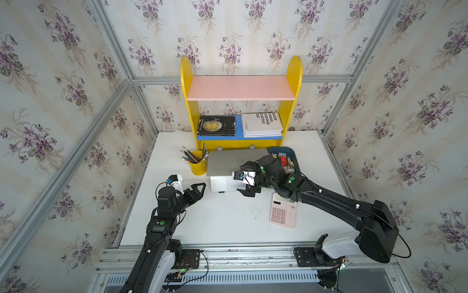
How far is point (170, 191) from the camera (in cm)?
63.3
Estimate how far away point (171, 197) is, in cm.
62.2
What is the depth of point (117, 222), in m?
0.863
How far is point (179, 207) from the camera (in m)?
0.678
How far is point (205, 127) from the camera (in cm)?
103.2
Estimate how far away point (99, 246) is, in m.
0.738
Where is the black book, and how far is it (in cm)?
(225, 126), 103.6 cm
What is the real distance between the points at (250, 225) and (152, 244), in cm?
45.2
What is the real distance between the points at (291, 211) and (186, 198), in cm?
50.0
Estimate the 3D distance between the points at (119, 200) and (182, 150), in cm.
38.4
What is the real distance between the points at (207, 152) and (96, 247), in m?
0.605
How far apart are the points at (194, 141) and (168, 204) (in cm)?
46.6
